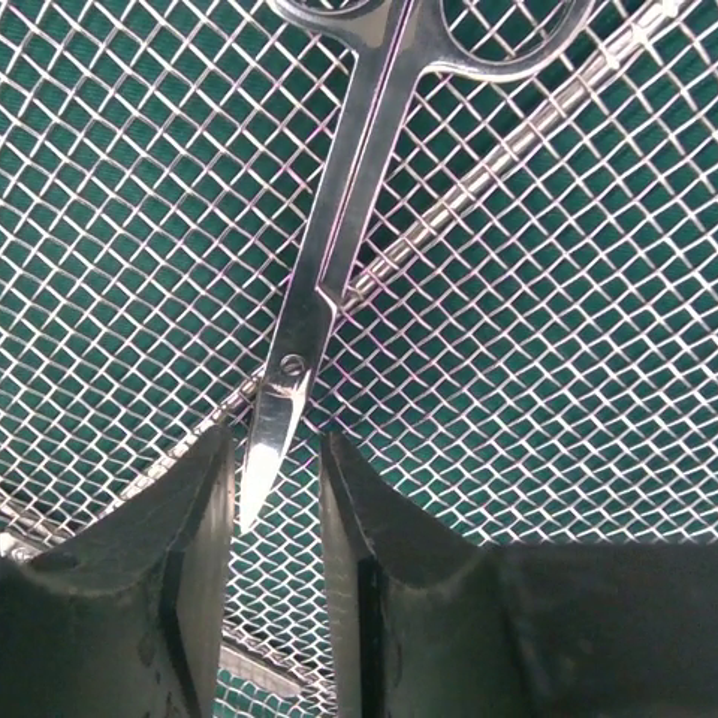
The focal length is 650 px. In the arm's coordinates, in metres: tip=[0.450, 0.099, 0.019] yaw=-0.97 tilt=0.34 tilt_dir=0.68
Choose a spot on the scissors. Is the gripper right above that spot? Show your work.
Scissors: at (394, 30)
Going straight down, the gripper lands at: (274, 439)
Gap right in the picture: about 0.020 m
Gap up in the picture: about 0.086 m
Picture right, in the arm's axes = (cos(yaw), sin(yaw)) = (cos(-0.97), sin(-0.97)) = (0.565, -0.825)
Picture up, in the arm's axes = (-sin(yaw), cos(yaw)) = (0.825, 0.565)
Move = gap right * picture right + gap up * picture up = 0.020 * (0.565, -0.825) + 0.086 * (0.825, 0.565) = (0.082, 0.032) m
Goal = tip + move = (0.450, 0.099) + (0.082, 0.032) = (0.532, 0.131) m
Distance to move = sqrt(0.082^2 + 0.032^2) = 0.088 m
Lined up (within 0.02 m)? 0.088 >= 0.02, so no
